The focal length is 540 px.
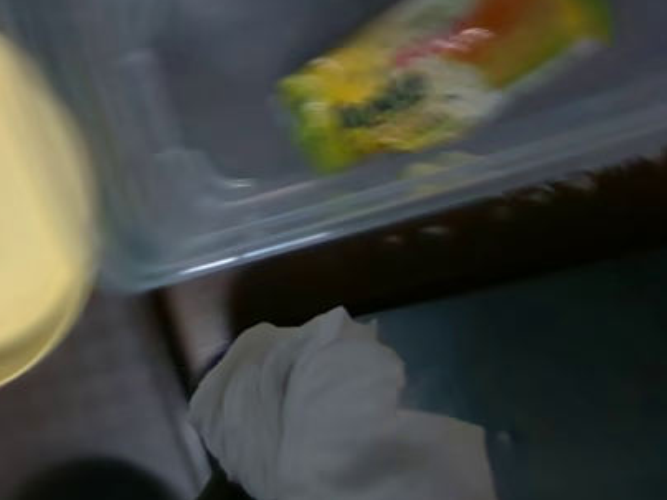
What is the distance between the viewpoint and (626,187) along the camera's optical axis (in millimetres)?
249

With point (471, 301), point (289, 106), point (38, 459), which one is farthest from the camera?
point (471, 301)

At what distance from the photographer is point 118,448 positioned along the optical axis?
0.900ft

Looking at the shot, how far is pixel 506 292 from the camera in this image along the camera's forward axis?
10.20 inches

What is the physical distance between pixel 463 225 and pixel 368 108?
0.229 ft

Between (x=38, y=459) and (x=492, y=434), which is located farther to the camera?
(x=492, y=434)

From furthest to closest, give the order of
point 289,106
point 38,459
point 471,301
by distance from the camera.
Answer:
point 471,301
point 289,106
point 38,459

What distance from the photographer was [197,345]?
0.263 metres

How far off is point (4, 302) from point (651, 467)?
332 millimetres

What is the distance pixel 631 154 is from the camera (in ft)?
0.810

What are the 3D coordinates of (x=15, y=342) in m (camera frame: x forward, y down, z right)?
(0.259, 0.047, -0.161)

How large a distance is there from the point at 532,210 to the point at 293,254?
111mm

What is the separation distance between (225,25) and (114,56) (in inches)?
2.08

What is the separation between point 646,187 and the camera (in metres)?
0.249

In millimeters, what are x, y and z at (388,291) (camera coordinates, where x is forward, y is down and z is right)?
(258, 19, 26)

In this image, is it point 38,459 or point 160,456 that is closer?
point 38,459

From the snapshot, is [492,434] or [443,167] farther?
[492,434]

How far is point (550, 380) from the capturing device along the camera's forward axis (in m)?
0.269

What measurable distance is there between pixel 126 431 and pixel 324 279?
132 mm

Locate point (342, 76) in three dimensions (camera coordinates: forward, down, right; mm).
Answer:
(223, -72, 4)

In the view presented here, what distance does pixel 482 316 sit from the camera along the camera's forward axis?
0.261 meters

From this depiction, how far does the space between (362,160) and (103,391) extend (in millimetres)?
176

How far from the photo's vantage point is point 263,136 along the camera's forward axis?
0.793 feet
